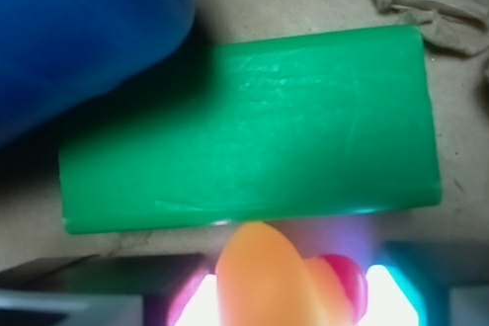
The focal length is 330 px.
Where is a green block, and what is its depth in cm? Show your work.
Pixel: (304, 124)
Endpoints: (61, 153), (431, 113)
Size in pixels = √((431 − 61)² + (153 − 113)²) = 372 px
Actual size ≈ 6.0 cm
Depth = focal length × actual size ÷ size in pixels = 330 × 6.0 ÷ 372 = 5.3 cm
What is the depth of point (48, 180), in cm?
6.7
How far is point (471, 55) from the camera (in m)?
0.06
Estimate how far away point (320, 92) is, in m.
0.05
